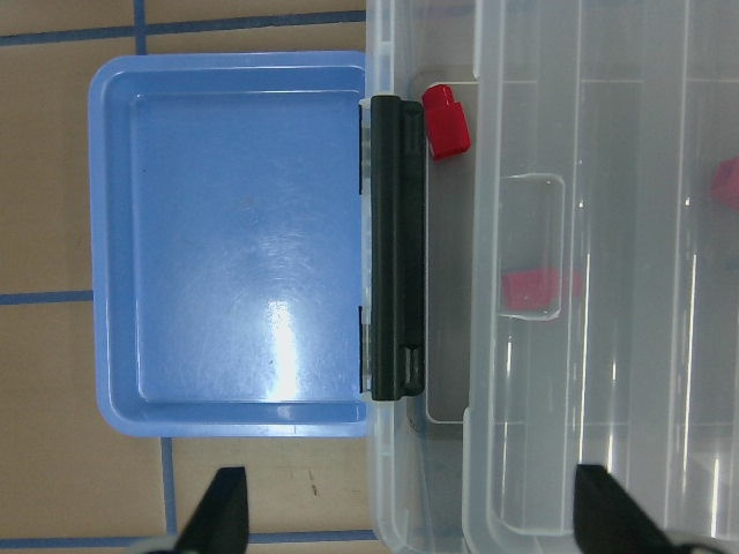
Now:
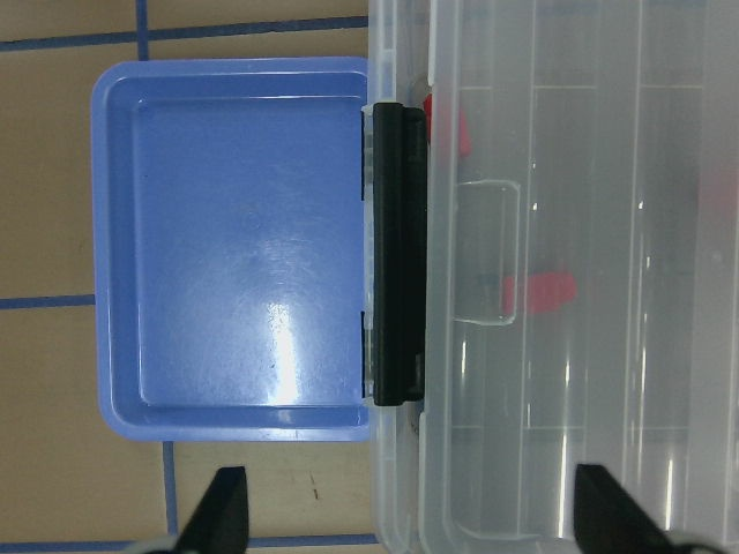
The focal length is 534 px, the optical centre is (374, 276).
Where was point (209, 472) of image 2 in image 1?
[208, 470]
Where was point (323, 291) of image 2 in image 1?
[322, 287]
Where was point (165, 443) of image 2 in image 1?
[164, 439]
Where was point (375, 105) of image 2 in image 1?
[373, 98]
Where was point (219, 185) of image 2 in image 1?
[218, 180]
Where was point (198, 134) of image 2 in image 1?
[195, 129]
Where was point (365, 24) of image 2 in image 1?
[363, 18]
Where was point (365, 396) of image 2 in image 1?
[363, 391]
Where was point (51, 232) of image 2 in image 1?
[49, 228]
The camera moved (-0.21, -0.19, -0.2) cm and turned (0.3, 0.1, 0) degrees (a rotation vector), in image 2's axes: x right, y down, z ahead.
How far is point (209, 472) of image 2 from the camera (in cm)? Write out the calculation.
Match in image 1: (208, 470)
Lens distortion: small
With the camera's turn undone = (208, 470) rotated by (-0.3, -0.1, 0) degrees = (207, 473)
Shift in x = 207 − 209 = -2 px, too small to triangulate
Depth by eye ≈ 50.5 cm
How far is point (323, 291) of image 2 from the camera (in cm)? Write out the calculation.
Match in image 1: (322, 287)
Lens distortion: small
With the camera's turn undone = (322, 287) rotated by (-0.3, -0.1, 0) degrees = (321, 290)
Shift in x = 321 − 323 = -2 px, too small to triangulate
Depth by eye ≈ 49.5 cm
